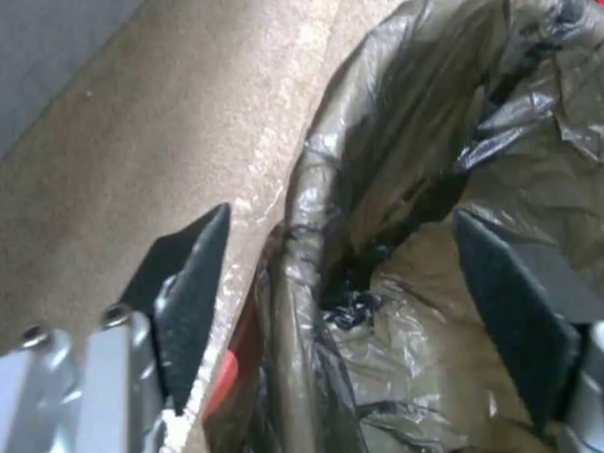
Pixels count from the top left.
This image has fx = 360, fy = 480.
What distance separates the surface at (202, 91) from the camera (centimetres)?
roughly 40 centimeters

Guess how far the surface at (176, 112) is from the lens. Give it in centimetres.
roughly 38 centimeters

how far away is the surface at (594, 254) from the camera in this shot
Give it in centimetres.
roughly 21 centimeters

